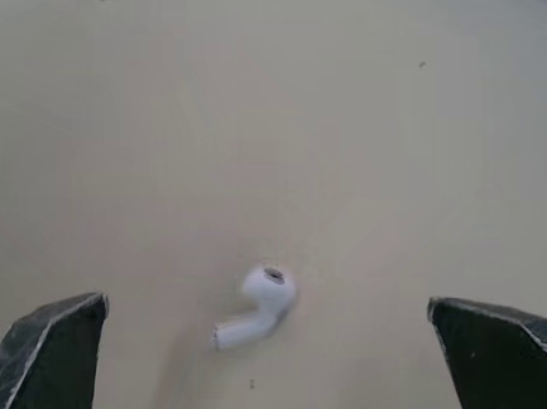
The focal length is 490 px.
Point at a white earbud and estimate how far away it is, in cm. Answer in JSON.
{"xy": [269, 285], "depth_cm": 15.7}
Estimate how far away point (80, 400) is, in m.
0.085
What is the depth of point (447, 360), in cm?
9.9
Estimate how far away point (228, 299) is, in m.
0.153
